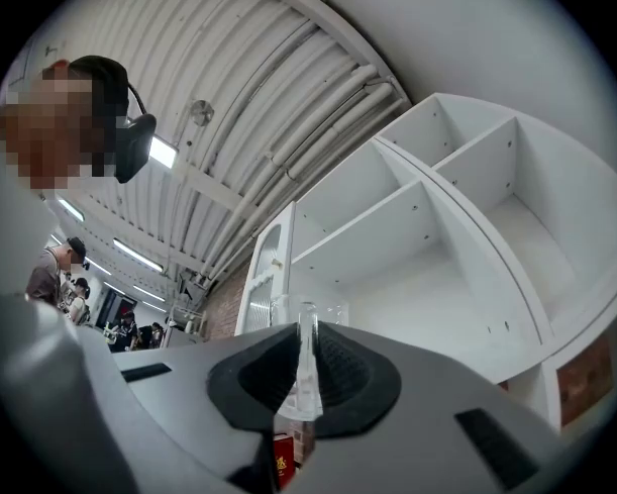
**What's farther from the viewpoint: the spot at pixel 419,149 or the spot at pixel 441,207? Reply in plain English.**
The spot at pixel 419,149 is the farther one.

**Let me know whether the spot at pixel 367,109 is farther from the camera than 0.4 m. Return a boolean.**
true

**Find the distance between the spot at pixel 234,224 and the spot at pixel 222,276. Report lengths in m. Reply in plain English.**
Straight line: 1.568 m.

